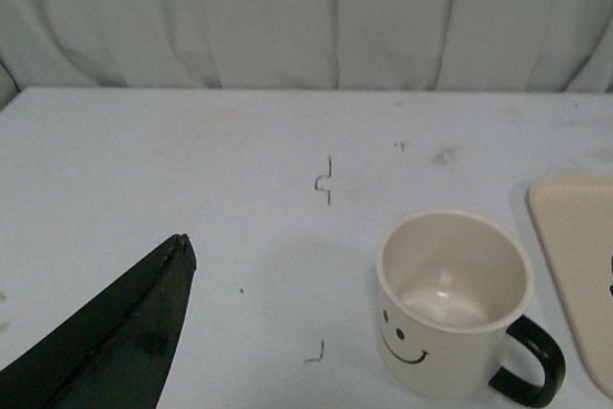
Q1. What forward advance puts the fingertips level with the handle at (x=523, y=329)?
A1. About 0.117 m.

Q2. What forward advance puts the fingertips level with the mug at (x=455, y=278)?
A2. About 0.195 m.

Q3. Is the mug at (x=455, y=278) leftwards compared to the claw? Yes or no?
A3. No.

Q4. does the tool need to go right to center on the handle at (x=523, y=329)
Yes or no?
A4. Yes.

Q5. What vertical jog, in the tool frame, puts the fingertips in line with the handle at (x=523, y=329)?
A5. Down 0.173 m.

